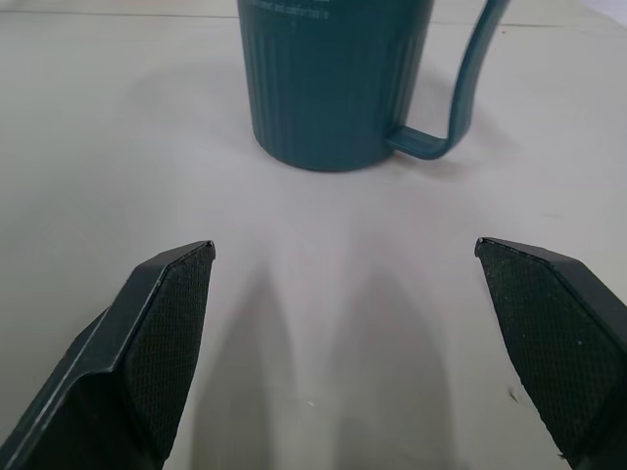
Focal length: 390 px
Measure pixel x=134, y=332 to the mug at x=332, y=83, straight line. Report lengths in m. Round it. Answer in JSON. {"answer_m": 0.11}
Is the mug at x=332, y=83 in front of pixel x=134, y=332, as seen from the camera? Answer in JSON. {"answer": false}
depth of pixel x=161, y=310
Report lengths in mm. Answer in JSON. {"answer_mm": 67}
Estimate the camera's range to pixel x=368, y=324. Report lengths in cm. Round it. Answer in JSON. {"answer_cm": 12}
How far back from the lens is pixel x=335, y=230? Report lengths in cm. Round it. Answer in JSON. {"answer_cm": 15}
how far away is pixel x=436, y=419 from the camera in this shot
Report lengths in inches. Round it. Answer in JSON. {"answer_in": 4}
